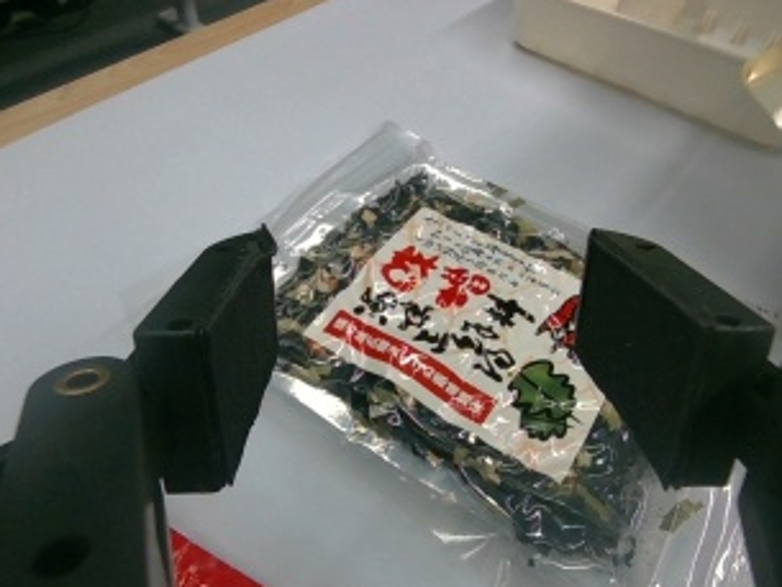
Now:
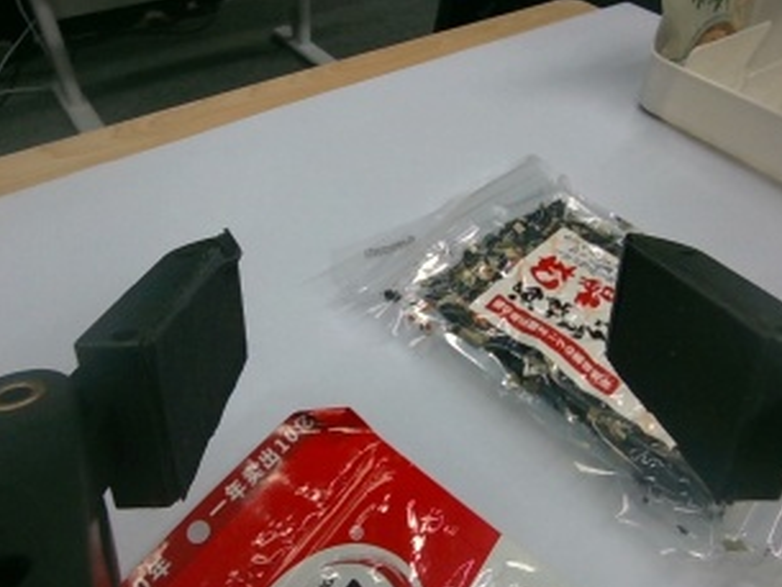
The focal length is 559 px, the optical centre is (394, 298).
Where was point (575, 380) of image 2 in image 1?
[437, 411]
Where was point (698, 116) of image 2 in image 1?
[578, 45]
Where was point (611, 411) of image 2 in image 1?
[483, 446]
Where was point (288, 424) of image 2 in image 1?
hidden
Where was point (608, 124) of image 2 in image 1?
[481, 69]
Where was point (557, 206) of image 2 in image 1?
[417, 180]
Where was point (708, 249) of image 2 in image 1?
[601, 203]
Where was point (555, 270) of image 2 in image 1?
[412, 265]
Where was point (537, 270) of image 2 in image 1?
[390, 269]
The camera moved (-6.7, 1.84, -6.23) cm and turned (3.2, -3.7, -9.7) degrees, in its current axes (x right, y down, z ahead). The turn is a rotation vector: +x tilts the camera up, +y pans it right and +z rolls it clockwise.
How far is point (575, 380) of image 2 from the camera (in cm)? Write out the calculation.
Same point in image 1: (437, 411)
Lens distortion: small
Without the rotation = (437, 411) rotated by (-3.2, 3.7, 9.7) degrees = (451, 453)
Shift in x = 451 − 575 = -124 px
Pixels from centre = 451 − 394 = 57 px
Depth = (focal length × move right − pixels from centre × move ahead) / shift = (559 × (-6.7) − 57 × (-6.23)) / (-124) = (-3745.3 − (-355.11)) / (-124) = -3390.19 / (-124) = 27.3 cm
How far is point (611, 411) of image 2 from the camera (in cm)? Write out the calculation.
Same point in image 1: (483, 446)
Lens distortion: small
Without the rotation = (483, 446) rotated by (-3.2, 3.7, 9.7) degrees = (492, 498)
Shift in x = 492 − 611 = -119 px
Pixels from centre = 492 − 394 = 98 px
Depth = (focal length × move right − pixels from centre × move ahead) / shift = (559 × (-6.7) − 98 × (-6.23)) / (-119) = (-3745.3 − (-610.54)) / (-119) = -3134.76 / (-119) = 26.3 cm
